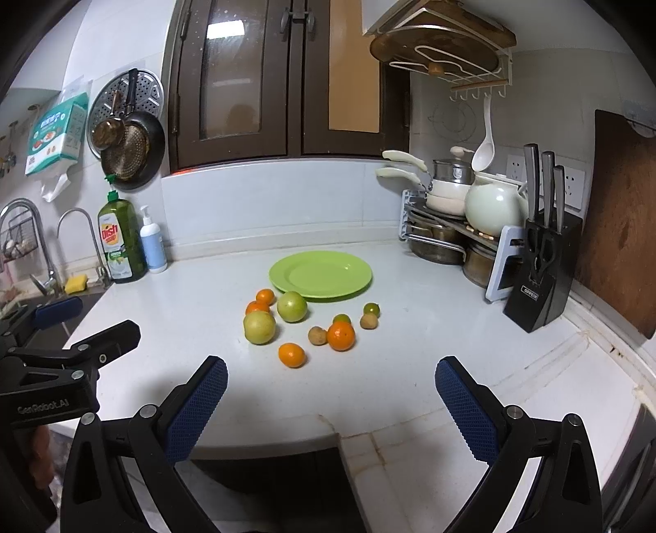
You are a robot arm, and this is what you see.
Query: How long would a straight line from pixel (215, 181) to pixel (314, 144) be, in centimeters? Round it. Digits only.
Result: 31
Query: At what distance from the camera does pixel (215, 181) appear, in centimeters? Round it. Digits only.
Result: 60
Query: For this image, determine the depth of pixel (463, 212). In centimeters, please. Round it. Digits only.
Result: 56
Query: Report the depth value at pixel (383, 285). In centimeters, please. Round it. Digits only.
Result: 54
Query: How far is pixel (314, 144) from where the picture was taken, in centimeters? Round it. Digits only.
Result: 68
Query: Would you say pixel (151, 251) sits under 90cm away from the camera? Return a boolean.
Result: true
